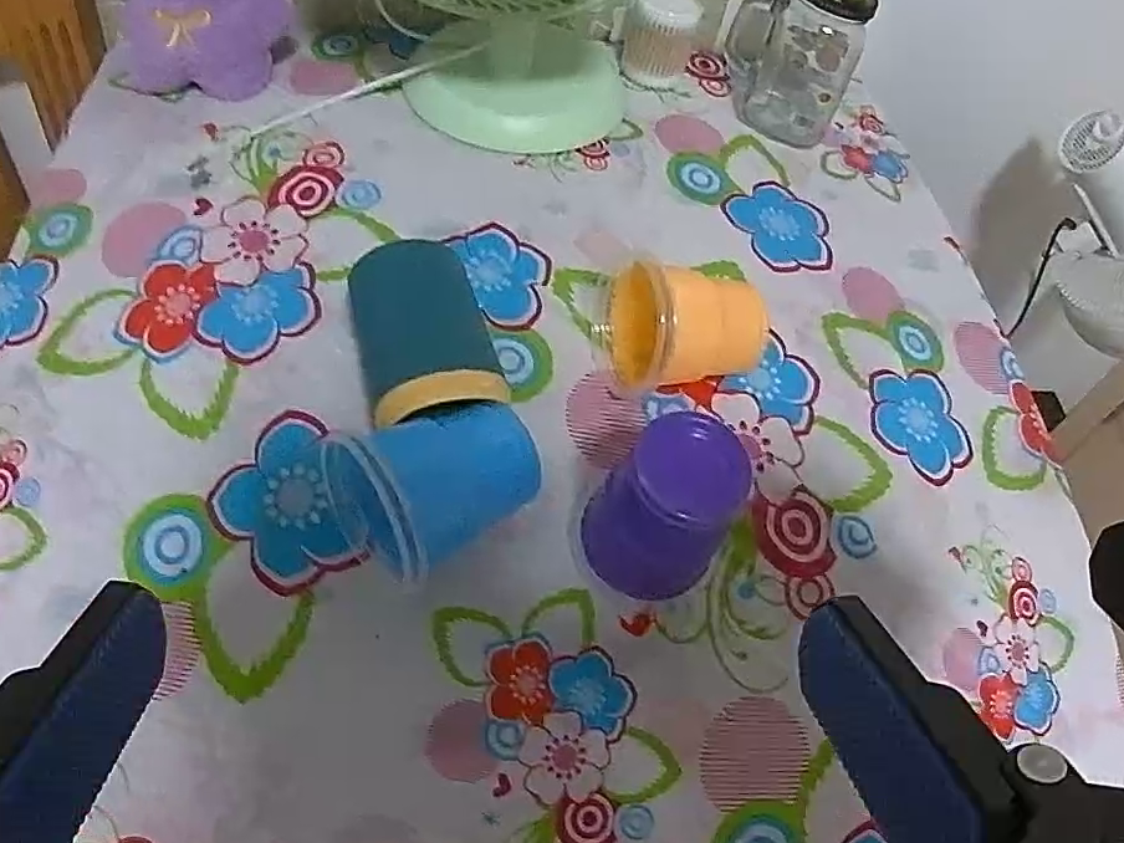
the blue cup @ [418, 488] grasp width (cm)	6.1
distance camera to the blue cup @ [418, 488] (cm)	30.5
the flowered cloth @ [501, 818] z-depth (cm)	28.8
